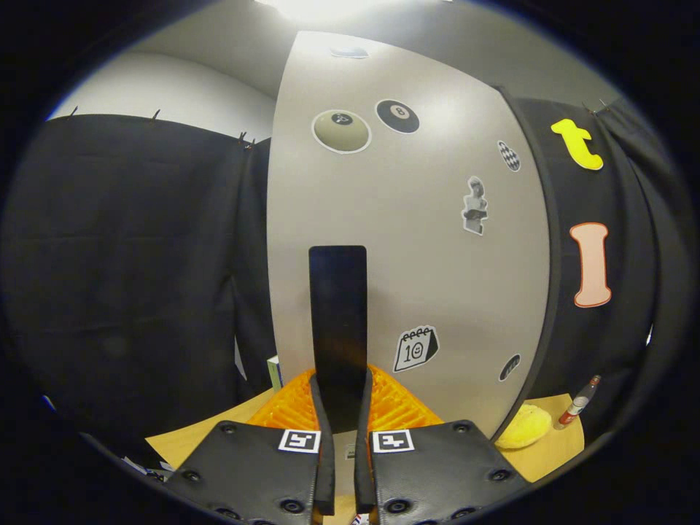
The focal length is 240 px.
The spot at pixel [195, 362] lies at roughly 625 millimeters from the camera.
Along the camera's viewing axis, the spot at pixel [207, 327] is 685 millimeters out.
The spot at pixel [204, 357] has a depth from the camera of 656 millimeters.
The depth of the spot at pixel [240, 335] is 768 millimeters.
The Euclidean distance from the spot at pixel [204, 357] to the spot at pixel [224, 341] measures 105 millimeters.
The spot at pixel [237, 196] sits 798 millimeters from the camera.
